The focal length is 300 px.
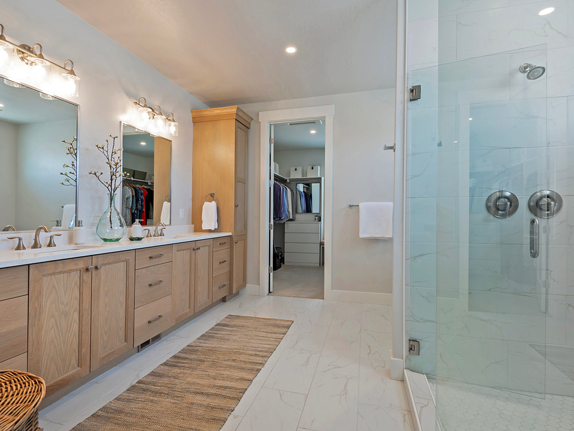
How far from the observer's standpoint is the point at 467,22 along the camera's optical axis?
3.19ft

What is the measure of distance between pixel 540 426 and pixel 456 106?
94 cm

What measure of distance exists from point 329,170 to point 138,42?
2.28 meters

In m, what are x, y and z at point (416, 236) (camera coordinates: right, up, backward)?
(0.75, -0.12, -1.74)

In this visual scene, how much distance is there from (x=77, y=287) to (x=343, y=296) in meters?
2.72

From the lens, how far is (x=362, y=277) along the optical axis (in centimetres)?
354

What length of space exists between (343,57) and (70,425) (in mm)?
3201

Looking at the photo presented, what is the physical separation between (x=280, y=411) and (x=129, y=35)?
2880mm

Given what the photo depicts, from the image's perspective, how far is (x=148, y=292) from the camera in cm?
218

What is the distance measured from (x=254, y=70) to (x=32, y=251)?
7.90ft

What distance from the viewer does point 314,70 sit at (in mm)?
3064

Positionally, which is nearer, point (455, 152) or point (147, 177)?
point (455, 152)

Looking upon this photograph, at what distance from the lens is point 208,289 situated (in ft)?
9.99

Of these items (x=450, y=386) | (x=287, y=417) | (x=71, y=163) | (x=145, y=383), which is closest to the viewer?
(x=450, y=386)

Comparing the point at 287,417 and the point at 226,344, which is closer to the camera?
the point at 287,417

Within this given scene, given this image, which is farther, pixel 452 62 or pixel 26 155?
pixel 26 155

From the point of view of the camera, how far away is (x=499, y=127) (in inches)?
31.3

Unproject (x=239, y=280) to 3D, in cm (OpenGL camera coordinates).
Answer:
(-59, -80, -373)

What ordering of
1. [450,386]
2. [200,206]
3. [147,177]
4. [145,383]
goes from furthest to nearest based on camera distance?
1. [200,206]
2. [147,177]
3. [145,383]
4. [450,386]

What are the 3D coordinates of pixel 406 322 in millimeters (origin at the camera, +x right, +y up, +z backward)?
(734, -656, -1853)

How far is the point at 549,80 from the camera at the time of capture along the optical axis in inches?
25.2

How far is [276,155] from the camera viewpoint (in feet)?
22.6

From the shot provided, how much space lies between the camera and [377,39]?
2515mm
